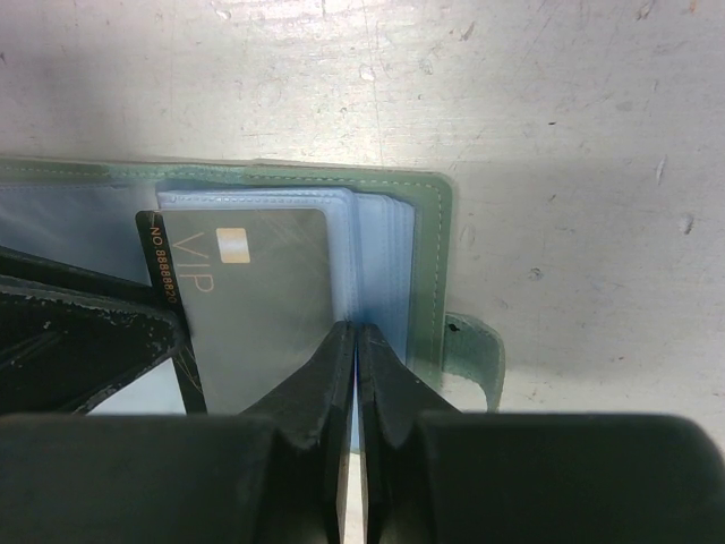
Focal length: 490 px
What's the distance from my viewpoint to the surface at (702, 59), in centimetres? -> 10.5 centimetres.
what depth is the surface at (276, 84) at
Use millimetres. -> 128 millimetres.
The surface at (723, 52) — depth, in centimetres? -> 10.3 centimetres.
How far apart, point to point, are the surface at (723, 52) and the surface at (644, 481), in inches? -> 4.4 inches.
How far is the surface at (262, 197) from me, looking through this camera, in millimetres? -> 132 millimetres.
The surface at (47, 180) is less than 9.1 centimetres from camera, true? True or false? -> False.
